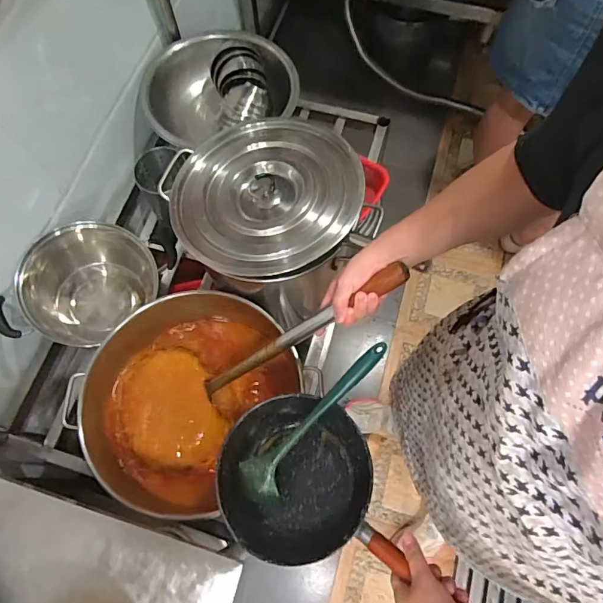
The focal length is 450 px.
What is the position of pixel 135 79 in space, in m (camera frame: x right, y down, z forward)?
(-0.382, -0.511, 1.032)

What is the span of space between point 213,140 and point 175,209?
0.477ft

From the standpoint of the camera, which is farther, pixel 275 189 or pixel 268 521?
pixel 275 189

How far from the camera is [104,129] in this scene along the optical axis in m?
1.030

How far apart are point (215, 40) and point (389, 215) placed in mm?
737

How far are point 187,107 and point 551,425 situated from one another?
1.094 metres

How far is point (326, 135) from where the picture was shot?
2.536 ft

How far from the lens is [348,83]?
5.105 ft

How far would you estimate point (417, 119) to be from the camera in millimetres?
1517

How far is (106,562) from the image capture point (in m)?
0.533

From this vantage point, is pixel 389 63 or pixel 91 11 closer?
pixel 91 11

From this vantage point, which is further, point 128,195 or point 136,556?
point 128,195

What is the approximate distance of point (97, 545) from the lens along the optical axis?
53.6cm

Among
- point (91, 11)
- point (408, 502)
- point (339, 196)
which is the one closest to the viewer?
point (339, 196)

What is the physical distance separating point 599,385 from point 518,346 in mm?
48

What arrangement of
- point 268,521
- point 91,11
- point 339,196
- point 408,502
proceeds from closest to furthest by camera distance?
point 268,521 < point 339,196 < point 91,11 < point 408,502

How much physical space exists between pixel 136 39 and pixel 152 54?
0.045 m

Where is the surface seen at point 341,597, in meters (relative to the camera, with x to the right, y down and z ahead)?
(0.108, 0.794, 1.215)

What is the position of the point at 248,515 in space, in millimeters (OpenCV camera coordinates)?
(-74, 299, 632)

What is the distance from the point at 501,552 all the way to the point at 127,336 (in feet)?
2.223

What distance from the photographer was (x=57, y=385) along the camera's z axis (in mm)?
1062

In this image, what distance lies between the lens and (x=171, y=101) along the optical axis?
1108mm

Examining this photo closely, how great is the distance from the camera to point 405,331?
4.576 ft
